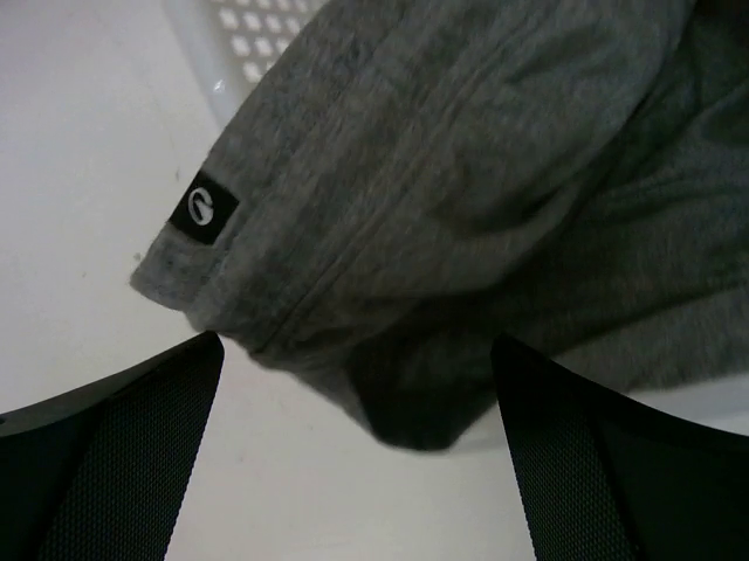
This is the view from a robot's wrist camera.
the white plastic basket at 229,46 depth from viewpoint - 16.9 centimetres
